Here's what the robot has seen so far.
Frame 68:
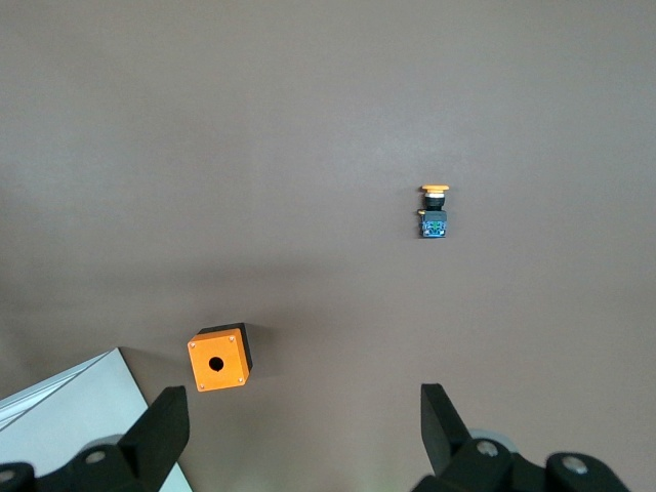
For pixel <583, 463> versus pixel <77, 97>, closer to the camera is pixel <583, 463>.
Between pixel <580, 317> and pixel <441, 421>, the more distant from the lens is pixel <580, 317>.
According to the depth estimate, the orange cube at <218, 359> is fifty-nine centimetres from the camera.
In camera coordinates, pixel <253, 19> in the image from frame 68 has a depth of fifty-seven centimetres.
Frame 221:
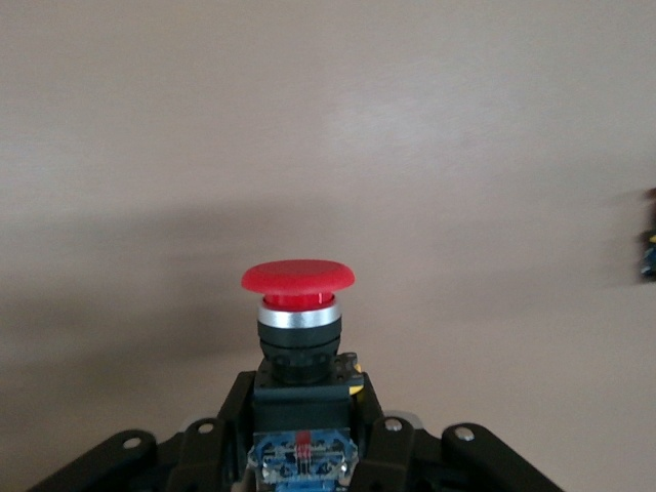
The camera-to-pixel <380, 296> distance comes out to thirty-two centimetres.
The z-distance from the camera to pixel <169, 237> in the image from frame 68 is sixty-two centimetres.
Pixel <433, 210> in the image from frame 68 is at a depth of fifty-eight centimetres.
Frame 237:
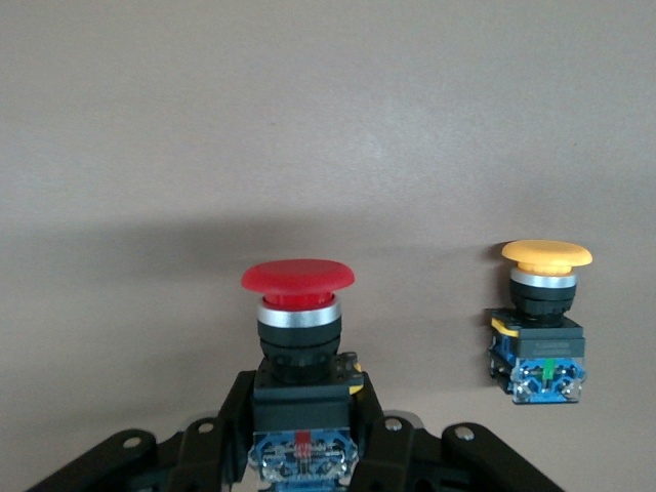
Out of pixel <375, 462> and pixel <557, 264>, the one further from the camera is pixel <557, 264>.
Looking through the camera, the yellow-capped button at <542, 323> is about nineteen centimetres away.
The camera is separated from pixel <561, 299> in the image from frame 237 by eighteen centimetres.
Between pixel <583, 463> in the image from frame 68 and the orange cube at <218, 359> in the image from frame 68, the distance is fifty-five centimetres.
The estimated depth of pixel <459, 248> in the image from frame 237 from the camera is twenty centimetres.
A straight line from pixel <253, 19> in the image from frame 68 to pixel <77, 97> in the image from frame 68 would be twenty-nine centimetres long.
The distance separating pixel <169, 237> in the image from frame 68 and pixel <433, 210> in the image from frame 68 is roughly forty centimetres.
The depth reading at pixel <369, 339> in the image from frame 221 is thirty-three centimetres.
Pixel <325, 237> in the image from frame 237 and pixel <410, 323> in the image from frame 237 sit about six centimetres from each other.
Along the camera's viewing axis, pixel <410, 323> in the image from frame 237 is twenty-one centimetres out.
